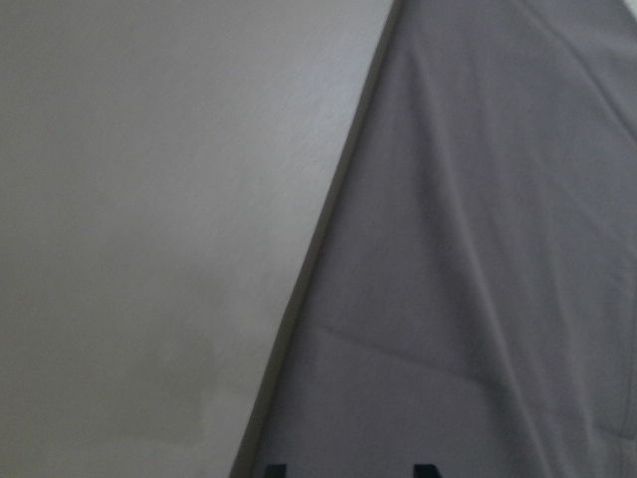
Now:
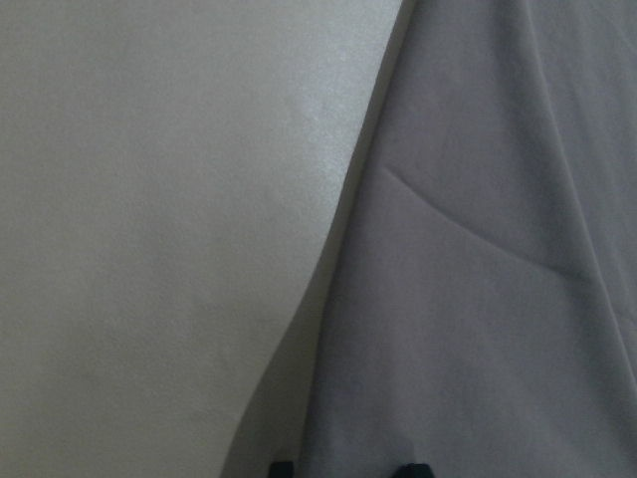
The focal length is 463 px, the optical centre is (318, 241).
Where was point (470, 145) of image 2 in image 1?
[394, 284]
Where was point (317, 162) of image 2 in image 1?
[256, 323]
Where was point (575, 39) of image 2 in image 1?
[493, 170]
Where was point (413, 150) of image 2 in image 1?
[342, 298]
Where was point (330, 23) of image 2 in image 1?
[269, 201]
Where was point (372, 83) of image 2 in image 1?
[306, 245]
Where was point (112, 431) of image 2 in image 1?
out of view
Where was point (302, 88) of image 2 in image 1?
[244, 262]
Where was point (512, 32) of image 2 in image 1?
[432, 179]
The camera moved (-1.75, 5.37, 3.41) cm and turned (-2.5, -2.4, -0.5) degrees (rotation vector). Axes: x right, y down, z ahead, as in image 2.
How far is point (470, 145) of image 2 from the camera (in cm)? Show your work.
Match in image 1: (394, 284)
Lens distortion: small
With the camera's turn undone = (394, 284) rotated by (2.5, 2.4, 0.5) degrees = (414, 265)
Shift in y = 265 - 145 = 120 px
Pixels from centre = 265 - 241 = 24 px
Depth = (focal length · move down - pixels from centre · move ahead) / shift = (463 · 5.37 - 24 · 3.41) / 120 = (2486.31 - 81.84) / 120 = 2404.47 / 120 = 20.0 cm
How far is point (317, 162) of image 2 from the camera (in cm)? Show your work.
Match in image 1: (256, 323)
Lens distortion: small
With the camera's turn undone = (256, 323) rotated by (2.5, 2.4, 0.5) degrees = (275, 302)
Shift in y = 302 - 162 = 140 px
Pixels from centre = 302 - 241 = 61 px
Depth = (focal length · move down - pixels from centre · move ahead) / shift = (463 · 5.37 - 61 · 3.41) / 140 = (2486.31 - 208.01) / 140 = 2278.3 / 140 = 16.3 cm
